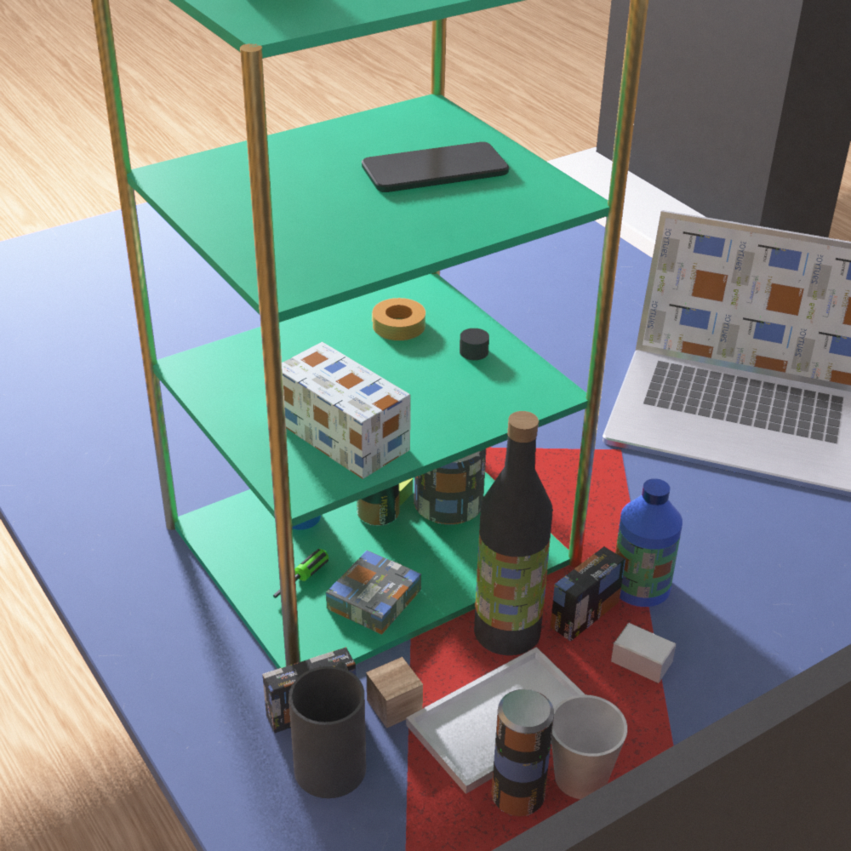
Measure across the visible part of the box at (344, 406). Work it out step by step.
Physical size ~ 9.7 cm
Edges: (317, 448), (369, 370)
Size in pixels = sqrt((369 - 317)**2 + (448 - 370)**2) = 94 px
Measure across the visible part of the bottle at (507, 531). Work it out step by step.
Physical size ~ 7.4 cm
Edges: (479, 529), (549, 536)
Size in pixels = sqrt((549 - 479)**2 + (536 - 529)**2) = 70 px
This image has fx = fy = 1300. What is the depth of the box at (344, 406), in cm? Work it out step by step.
Depth = focal length * physical size / size in pixels = 1300 * 9.7 / 94 = 134.1 cm
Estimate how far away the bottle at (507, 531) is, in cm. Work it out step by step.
Depth = focal length * physical size / size in pixels = 1300 * 7.4 / 70 = 137.4 cm
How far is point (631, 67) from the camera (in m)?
1.186
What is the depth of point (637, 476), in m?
1.706
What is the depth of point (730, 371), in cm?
187.8
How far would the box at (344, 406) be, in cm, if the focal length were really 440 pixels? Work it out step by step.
Depth = focal length * physical size / size in pixels = 440 * 9.7 / 94 = 45.4 cm
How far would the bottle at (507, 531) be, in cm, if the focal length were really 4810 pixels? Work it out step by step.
Depth = focal length * physical size / size in pixels = 4810 * 7.4 / 70 = 508.5 cm
